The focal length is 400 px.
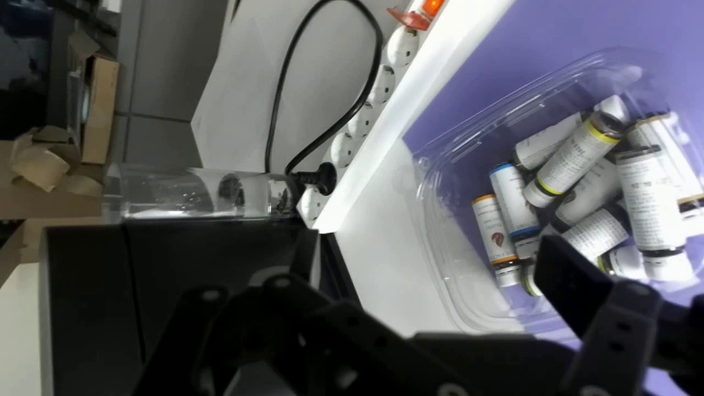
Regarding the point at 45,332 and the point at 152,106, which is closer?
the point at 45,332

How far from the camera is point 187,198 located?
466 millimetres

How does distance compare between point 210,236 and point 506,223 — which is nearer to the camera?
point 506,223

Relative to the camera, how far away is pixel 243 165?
727 mm

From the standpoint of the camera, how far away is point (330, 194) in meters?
0.471

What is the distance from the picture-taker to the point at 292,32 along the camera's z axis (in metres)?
0.605

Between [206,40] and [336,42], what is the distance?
0.820 metres

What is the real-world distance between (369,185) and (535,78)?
211mm

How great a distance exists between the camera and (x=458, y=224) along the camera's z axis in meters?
0.381

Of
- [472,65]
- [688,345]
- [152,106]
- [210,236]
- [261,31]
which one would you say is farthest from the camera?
[152,106]

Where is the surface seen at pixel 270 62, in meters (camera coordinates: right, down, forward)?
(-0.136, -0.224, 0.656)

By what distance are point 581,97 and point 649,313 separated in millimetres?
243

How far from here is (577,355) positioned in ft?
0.262

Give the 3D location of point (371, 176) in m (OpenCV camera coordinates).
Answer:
(0.020, -0.028, 0.470)

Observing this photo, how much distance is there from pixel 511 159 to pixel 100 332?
36.7 cm

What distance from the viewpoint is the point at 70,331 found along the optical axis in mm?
324

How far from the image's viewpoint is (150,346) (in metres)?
0.347

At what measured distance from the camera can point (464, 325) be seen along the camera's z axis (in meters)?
0.378

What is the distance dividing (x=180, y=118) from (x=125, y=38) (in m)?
0.254

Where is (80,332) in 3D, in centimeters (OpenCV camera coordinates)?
(-22.2, 10.7, 32.7)

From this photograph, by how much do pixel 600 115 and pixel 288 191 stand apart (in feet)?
1.276

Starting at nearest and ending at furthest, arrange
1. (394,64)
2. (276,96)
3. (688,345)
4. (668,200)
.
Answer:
1. (688,345)
2. (668,200)
3. (394,64)
4. (276,96)

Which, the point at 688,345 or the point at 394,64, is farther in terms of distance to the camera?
the point at 394,64
